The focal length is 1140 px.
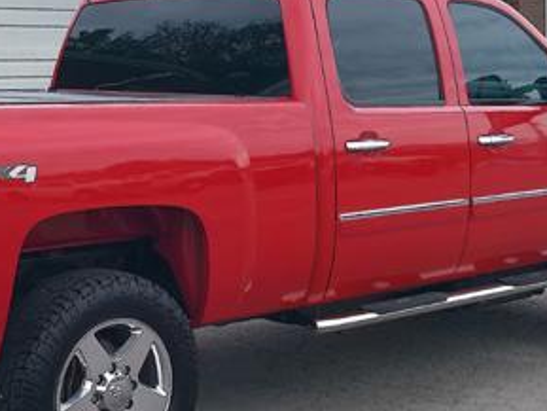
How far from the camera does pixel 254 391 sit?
18.4 feet

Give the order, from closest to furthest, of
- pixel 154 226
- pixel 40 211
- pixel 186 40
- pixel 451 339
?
pixel 40 211 → pixel 154 226 → pixel 186 40 → pixel 451 339

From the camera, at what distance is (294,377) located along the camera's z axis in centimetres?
586

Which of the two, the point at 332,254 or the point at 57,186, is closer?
the point at 57,186

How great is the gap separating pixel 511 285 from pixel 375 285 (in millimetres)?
985

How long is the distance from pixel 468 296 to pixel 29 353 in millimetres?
2454

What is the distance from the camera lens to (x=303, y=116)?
4.68 meters

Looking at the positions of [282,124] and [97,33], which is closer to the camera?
[282,124]

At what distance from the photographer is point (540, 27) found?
20.1 meters

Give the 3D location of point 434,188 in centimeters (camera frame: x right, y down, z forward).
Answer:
(72, -8, 525)

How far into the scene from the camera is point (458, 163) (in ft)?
17.6

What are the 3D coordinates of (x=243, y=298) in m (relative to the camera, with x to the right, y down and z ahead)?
(-0.12, 0.37, 4.56)

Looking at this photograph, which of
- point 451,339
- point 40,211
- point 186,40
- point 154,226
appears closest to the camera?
point 40,211

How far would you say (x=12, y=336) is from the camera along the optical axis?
151 inches

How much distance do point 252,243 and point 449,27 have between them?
1.75 meters

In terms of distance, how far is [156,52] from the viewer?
17.6 feet

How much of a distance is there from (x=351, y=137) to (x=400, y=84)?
0.53 meters

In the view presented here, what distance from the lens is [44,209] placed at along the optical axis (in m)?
3.75

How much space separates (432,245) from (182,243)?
1.43 m

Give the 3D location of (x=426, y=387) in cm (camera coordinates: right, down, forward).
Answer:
(76, 91, 574)

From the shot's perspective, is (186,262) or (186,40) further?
(186,40)

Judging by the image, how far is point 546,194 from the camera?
5.90 m

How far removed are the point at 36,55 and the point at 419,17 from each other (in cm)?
829
